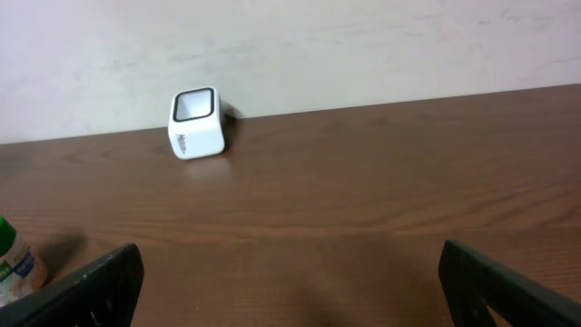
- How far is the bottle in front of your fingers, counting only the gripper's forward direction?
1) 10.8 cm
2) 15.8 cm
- 2)
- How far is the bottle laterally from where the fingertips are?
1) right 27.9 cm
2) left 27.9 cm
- 2)
